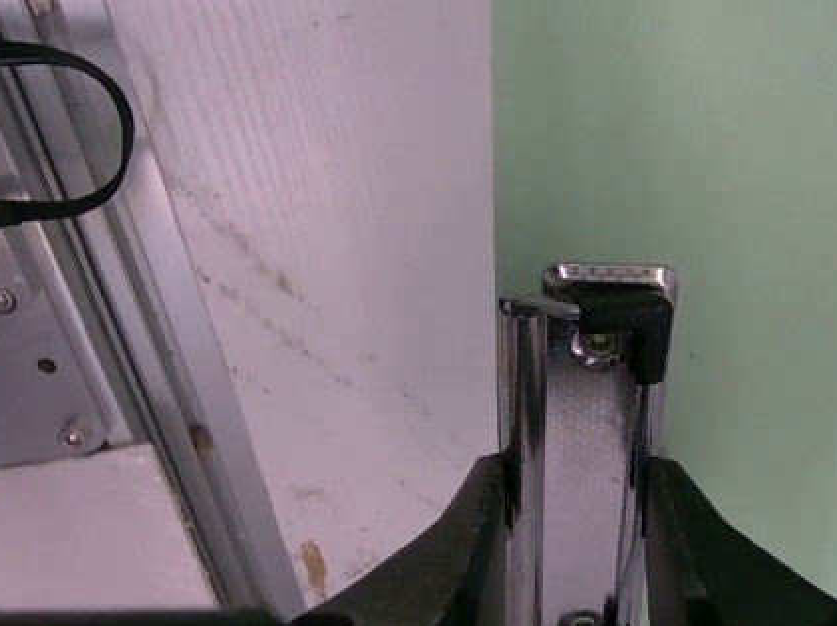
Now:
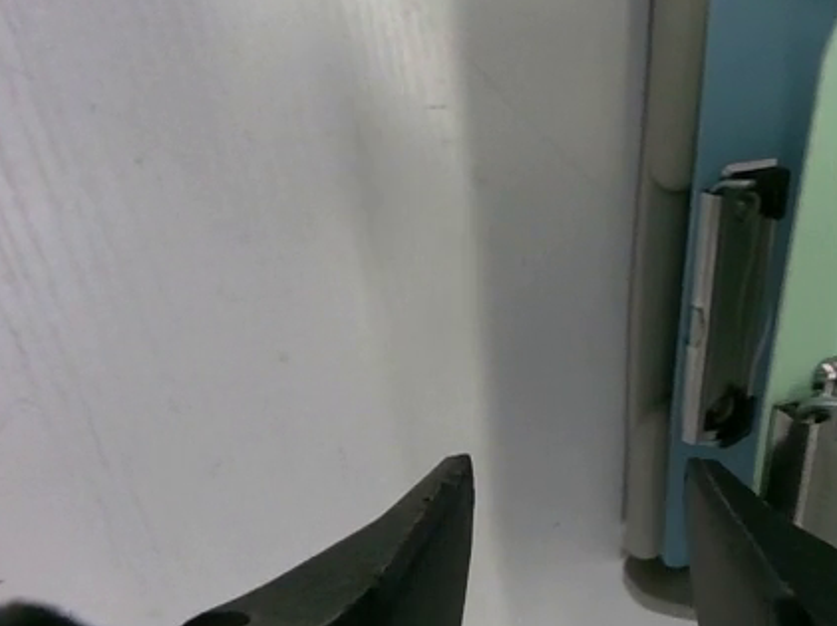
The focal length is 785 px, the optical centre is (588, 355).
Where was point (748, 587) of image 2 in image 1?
on the gripper
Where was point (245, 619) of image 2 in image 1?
on the gripper
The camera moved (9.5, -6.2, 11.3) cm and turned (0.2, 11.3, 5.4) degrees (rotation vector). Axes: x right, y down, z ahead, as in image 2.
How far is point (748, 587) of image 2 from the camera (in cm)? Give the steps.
Match in image 1: it moves with the camera, so can't triangulate
Depth ≈ 9.4 cm
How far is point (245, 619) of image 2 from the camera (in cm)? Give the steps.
Match in image 1: it moves with the camera, so can't triangulate
Depth ≈ 7.5 cm
